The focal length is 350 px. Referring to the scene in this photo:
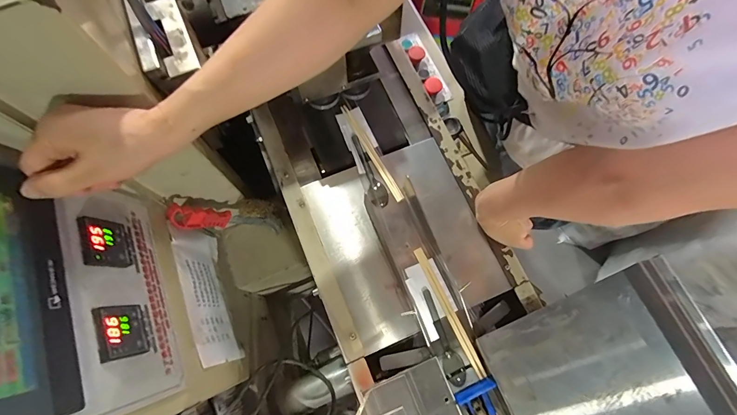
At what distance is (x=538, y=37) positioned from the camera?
281mm

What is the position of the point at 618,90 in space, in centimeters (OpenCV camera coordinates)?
(16.4, -7.7, 23.2)

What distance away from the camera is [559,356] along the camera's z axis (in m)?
0.484

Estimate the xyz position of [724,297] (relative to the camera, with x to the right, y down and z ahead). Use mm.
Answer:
(923, 234, 920)

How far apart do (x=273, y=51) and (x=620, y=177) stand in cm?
31.7

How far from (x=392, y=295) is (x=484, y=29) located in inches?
16.29

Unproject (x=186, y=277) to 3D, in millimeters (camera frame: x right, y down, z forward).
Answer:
(-250, 95, 486)

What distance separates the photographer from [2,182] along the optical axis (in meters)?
0.274

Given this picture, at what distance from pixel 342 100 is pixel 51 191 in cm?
41.2

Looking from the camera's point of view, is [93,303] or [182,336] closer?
[93,303]

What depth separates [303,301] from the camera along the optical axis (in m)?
1.185

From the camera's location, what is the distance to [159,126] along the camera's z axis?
0.297m

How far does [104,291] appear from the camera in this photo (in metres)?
0.333

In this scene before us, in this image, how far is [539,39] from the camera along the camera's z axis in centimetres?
28.1

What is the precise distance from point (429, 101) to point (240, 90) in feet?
1.235

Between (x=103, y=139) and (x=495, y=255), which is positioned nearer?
(x=103, y=139)

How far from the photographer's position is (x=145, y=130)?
29.2cm

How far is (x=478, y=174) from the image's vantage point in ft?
2.415

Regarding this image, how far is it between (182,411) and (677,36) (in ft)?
1.643

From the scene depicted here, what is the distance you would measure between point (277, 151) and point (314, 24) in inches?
11.38

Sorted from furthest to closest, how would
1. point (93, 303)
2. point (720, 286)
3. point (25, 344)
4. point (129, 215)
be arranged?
point (720, 286) → point (129, 215) → point (93, 303) → point (25, 344)

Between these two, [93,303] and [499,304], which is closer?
[93,303]

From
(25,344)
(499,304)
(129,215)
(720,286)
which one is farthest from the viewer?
(720,286)
